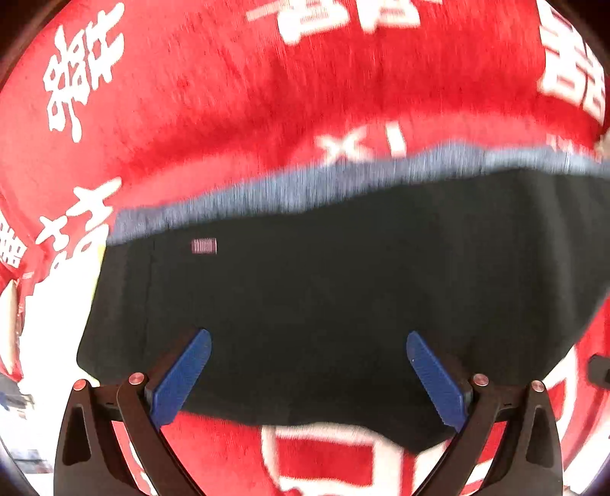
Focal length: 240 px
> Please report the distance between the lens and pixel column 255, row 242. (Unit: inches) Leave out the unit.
6.8
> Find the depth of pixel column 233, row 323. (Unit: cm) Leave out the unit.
14.8
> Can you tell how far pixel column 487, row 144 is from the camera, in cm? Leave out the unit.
17.0
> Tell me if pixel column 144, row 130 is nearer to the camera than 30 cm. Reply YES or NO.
YES.
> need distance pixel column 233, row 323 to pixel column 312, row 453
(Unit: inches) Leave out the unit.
4.3
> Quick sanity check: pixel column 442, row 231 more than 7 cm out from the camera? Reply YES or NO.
YES.
